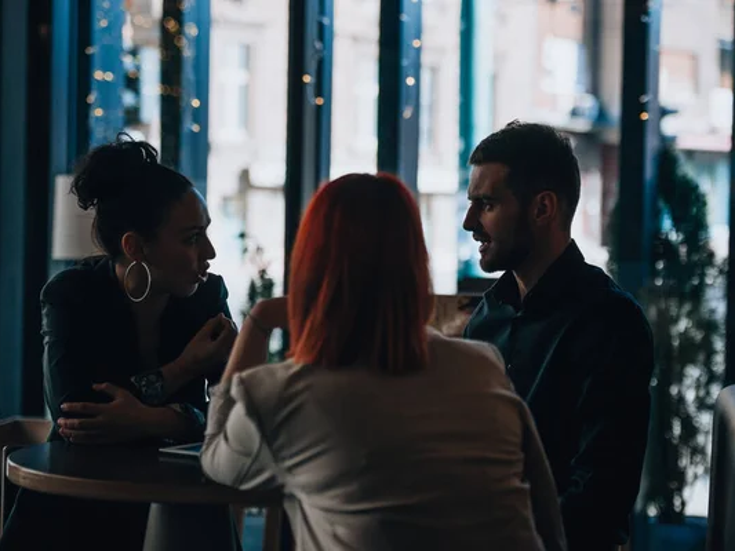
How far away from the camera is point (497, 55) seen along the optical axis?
14.4 feet

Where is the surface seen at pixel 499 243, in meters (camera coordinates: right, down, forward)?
(0.26, -0.06, 2.29)

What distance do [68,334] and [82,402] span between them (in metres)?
0.16

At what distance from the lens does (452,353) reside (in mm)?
1608

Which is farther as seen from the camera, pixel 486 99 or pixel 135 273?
pixel 486 99

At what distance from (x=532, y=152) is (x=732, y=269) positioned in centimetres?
187

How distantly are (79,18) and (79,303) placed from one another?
121 inches

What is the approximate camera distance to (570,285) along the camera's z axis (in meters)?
2.22

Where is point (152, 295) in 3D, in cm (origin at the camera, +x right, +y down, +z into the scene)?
(-47, 4, 249)

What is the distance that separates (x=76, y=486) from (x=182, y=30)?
329 cm

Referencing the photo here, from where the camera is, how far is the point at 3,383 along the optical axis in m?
5.10

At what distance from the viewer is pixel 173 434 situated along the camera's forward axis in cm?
229

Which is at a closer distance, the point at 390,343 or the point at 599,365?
the point at 390,343

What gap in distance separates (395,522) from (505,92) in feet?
10.1

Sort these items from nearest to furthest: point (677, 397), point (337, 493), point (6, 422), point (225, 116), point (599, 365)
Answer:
point (337, 493) → point (599, 365) → point (6, 422) → point (677, 397) → point (225, 116)

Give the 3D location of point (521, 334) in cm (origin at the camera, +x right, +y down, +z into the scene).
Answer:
(30, 12, 225)

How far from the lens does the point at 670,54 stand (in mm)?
4130

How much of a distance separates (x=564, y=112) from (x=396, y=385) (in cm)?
293

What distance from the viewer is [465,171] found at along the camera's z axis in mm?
4438

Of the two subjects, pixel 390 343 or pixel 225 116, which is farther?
pixel 225 116

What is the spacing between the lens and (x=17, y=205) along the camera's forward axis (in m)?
5.03

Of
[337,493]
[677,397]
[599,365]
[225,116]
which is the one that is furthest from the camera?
[225,116]

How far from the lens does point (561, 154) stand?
2291mm
